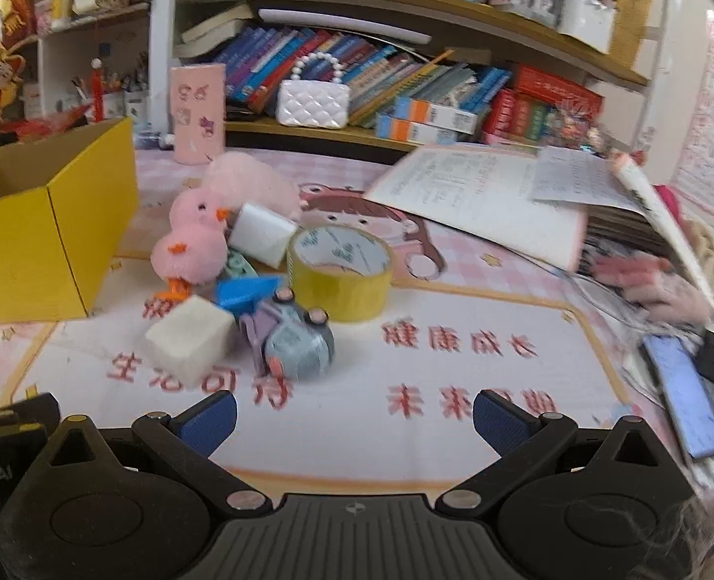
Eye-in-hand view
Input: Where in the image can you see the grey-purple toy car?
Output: (293,346)
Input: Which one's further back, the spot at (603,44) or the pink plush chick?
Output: the spot at (603,44)
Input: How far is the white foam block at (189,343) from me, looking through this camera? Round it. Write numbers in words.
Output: eight inches
